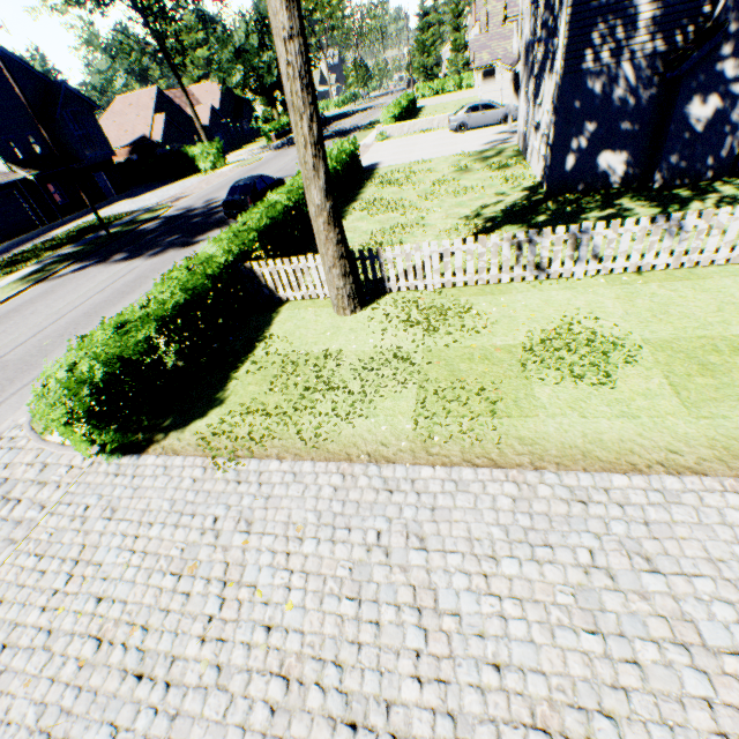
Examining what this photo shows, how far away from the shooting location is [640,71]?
431 inches

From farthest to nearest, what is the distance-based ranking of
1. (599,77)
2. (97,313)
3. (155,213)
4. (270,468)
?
(155,213) → (97,313) → (599,77) → (270,468)

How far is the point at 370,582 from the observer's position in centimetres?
444

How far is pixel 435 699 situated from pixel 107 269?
1991 centimetres

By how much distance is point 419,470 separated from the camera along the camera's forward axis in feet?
18.1

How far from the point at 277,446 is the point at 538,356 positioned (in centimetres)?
503

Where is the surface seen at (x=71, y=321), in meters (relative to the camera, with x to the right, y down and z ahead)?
(-10.35, -1.66, 12.81)

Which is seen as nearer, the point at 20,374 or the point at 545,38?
the point at 20,374

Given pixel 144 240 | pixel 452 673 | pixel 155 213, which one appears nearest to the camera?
pixel 452 673

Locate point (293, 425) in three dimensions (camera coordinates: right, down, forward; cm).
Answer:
(-138, 103, 677)

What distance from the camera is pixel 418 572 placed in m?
4.43

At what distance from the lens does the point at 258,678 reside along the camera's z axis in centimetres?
392

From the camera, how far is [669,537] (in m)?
4.21

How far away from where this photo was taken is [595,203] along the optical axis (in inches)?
477

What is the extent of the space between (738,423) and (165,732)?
7871 millimetres

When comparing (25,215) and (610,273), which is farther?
(25,215)

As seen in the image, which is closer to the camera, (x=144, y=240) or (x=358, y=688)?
(x=358, y=688)

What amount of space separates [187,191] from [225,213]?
49.2ft

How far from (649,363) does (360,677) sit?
20.9 feet

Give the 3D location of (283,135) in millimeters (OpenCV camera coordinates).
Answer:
(-11379, -30929, 48875)

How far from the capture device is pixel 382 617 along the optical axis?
413cm

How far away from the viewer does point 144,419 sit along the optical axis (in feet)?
23.6

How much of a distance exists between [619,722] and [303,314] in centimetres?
909
